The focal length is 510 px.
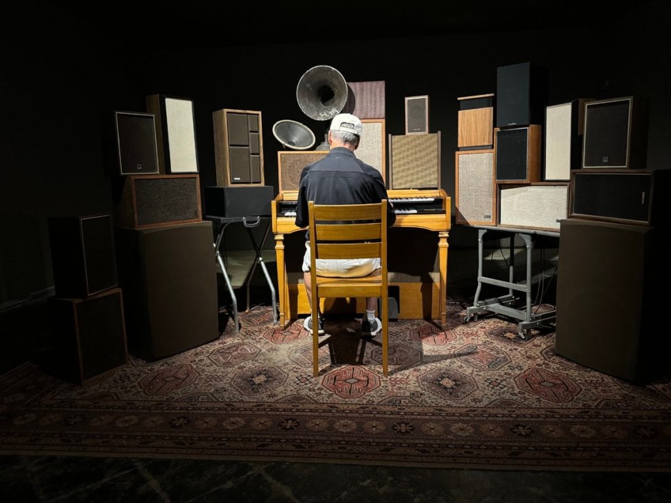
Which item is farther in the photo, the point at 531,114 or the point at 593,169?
the point at 531,114

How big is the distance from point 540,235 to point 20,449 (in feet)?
9.77

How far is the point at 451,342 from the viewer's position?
3100 mm

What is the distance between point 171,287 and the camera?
9.31 feet

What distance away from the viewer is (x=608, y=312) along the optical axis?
2.48 m

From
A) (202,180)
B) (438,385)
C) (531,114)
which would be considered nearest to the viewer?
(438,385)

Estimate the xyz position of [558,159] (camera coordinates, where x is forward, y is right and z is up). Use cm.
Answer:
(304, 132, 54)

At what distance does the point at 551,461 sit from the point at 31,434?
2.03 meters

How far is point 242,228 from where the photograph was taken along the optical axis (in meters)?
6.44

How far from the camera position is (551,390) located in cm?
240

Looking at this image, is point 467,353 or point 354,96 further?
point 354,96

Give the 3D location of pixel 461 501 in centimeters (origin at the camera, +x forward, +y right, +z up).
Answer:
(165, 40, -80)

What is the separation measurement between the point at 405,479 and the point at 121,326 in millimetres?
1718

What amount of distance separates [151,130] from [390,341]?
6.00 ft

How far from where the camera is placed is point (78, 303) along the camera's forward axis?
2.49 metres

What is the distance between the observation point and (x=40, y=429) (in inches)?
84.1

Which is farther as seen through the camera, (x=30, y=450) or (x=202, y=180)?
(x=202, y=180)

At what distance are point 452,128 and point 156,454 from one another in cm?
500

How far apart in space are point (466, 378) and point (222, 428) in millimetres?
1203

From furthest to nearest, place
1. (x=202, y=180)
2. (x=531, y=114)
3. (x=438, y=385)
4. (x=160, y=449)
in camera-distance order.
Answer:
(x=202, y=180)
(x=531, y=114)
(x=438, y=385)
(x=160, y=449)

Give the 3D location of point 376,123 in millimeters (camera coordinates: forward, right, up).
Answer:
(3473, 275, 866)

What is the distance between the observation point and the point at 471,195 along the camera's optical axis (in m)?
3.41

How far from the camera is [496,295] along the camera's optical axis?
13.6ft
